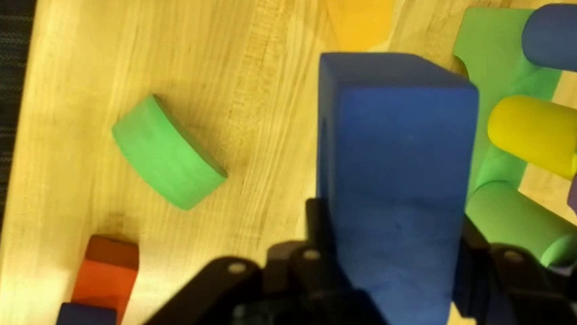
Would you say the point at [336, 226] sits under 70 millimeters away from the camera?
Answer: No
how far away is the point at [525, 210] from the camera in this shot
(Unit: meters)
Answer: Depth: 0.299 meters.
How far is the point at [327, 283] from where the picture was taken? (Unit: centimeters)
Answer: 11.1 centimeters, roughly.
